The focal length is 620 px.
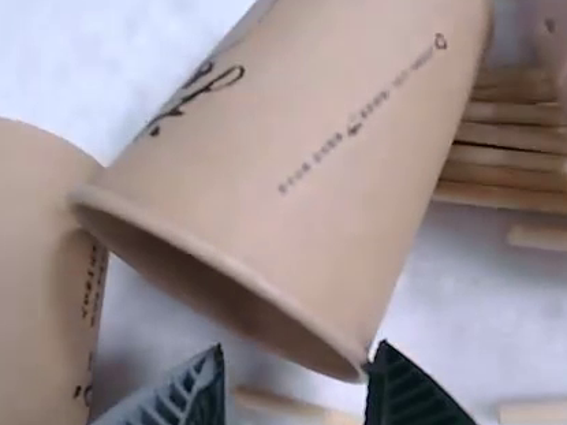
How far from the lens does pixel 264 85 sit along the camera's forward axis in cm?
11.1

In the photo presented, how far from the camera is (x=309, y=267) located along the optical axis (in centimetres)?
10.3

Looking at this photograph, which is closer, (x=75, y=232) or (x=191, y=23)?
(x=75, y=232)

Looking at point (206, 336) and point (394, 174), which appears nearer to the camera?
point (394, 174)

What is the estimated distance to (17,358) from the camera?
11.5 cm

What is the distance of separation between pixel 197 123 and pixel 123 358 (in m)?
0.08

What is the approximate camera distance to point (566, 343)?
0.15 meters

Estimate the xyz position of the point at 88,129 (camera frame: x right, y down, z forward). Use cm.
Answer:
(-5.5, -2.3, 17.3)

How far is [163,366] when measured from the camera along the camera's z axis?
0.509ft

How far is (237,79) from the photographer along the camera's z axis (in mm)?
113

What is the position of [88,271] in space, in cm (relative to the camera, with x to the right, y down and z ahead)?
(-4.3, 1.3, 13.5)

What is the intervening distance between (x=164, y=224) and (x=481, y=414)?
0.09 m

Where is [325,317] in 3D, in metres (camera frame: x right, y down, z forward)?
(0.007, 0.018, 0.103)

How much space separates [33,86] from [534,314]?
14.7 cm

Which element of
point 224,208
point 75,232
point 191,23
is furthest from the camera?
point 191,23

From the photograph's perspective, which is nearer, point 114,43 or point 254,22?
point 254,22

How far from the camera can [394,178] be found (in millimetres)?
118

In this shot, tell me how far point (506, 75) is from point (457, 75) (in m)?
0.04

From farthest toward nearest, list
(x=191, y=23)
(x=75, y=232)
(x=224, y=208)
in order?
(x=191, y=23) → (x=75, y=232) → (x=224, y=208)

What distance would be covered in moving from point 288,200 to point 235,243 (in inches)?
0.49

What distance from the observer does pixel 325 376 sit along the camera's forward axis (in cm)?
13.8

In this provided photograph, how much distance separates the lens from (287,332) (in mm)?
147
